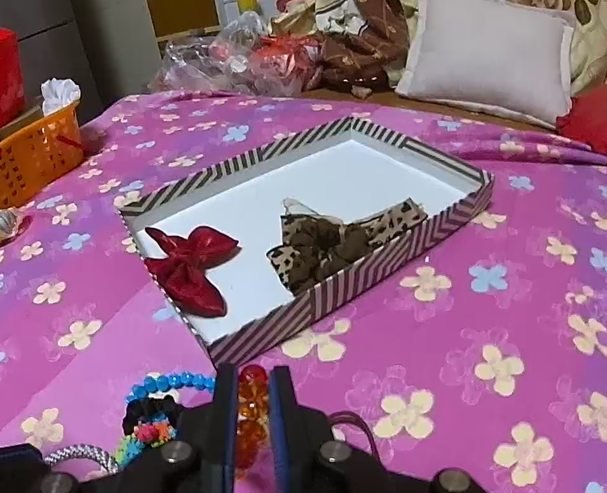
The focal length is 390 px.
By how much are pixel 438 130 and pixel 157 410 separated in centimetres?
51.8

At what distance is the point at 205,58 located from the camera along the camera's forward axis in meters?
0.93

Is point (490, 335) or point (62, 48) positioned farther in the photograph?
point (62, 48)

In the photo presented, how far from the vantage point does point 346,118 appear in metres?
0.50

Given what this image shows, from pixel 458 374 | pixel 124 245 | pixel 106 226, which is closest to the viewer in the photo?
pixel 458 374

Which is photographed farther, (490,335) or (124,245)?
(124,245)

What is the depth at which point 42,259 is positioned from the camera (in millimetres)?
382

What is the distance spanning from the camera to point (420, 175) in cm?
43.5

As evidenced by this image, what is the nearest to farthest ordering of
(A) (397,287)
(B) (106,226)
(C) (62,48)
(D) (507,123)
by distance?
(A) (397,287) → (B) (106,226) → (D) (507,123) → (C) (62,48)

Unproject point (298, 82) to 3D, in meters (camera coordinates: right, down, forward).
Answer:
(-0.001, -0.393, 0.866)

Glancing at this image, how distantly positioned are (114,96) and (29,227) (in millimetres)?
1474

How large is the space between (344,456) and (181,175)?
0.49 m

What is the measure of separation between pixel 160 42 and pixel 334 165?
4.185 feet

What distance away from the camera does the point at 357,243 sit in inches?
11.95

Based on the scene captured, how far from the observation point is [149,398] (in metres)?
0.21

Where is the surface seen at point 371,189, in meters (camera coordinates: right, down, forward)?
(0.075, -0.062, 0.417)

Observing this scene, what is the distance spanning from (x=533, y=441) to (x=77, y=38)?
168.6 centimetres

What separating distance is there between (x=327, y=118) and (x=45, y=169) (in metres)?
0.50

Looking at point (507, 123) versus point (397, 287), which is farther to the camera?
point (507, 123)

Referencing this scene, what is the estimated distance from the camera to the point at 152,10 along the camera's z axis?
1.24m

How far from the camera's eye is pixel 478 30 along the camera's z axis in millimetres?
731

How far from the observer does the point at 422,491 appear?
67 millimetres

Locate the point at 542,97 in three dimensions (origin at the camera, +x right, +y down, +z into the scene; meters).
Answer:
(0.515, -0.319, 0.660)
